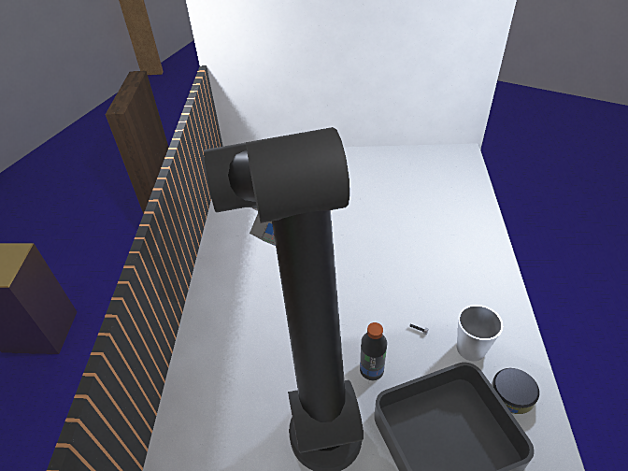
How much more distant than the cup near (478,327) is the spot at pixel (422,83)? 372 mm
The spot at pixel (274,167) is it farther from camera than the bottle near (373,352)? No
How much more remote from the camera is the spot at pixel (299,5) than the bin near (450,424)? 322 mm
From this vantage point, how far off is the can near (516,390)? 1024 mm
